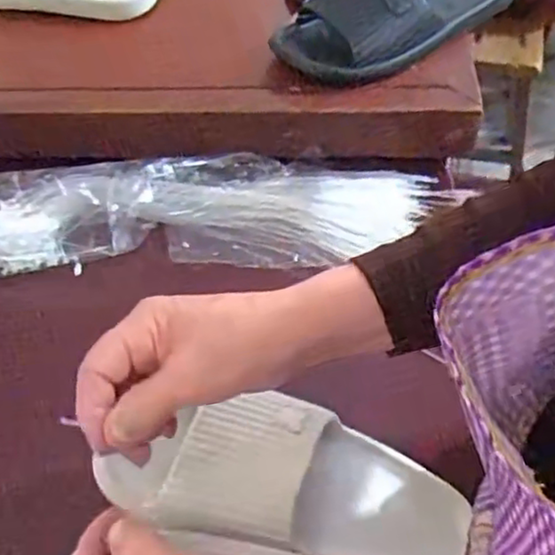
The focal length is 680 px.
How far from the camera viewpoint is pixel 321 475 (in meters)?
0.465

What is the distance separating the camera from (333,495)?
0.462m

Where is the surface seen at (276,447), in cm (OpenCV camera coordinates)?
(-0.1, 10.5, 42.5)

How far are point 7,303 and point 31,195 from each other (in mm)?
101

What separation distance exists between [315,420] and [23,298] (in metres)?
0.322

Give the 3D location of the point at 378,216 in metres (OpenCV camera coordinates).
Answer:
(0.098, -0.060, 0.656)

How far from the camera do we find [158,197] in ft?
2.072

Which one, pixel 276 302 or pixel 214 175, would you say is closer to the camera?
pixel 276 302

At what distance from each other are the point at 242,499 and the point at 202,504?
2.4 cm

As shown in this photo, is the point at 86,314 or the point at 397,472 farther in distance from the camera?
the point at 86,314

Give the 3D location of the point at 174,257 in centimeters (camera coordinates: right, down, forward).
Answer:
(-9.4, -1.9, 61.9)

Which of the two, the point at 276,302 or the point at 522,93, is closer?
the point at 276,302

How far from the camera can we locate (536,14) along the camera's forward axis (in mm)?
1271

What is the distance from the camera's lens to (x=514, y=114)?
1205mm

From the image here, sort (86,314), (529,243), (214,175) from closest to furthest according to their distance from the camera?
1. (529,243)
2. (86,314)
3. (214,175)

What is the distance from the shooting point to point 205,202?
0.650 metres

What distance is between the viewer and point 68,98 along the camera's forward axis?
0.650m

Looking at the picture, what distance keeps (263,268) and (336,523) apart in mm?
247

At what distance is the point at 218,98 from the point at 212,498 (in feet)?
1.277

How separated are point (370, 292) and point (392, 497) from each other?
0.184 meters

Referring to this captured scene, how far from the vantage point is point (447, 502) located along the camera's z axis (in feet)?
1.556

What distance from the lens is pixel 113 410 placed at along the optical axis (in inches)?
13.16

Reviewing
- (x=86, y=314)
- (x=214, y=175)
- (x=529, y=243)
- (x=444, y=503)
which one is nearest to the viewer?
(x=529, y=243)
